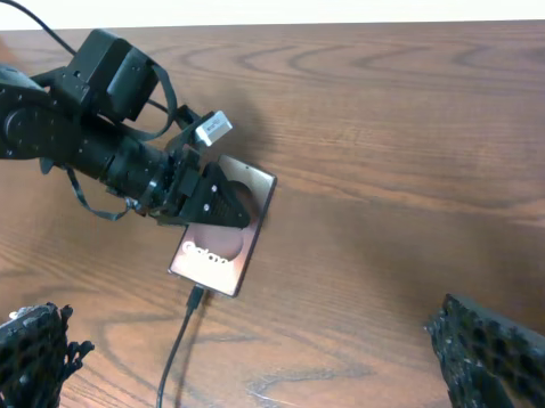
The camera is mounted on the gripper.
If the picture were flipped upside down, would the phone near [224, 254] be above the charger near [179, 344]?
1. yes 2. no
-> 2
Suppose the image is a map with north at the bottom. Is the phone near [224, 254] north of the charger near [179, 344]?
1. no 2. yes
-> 1
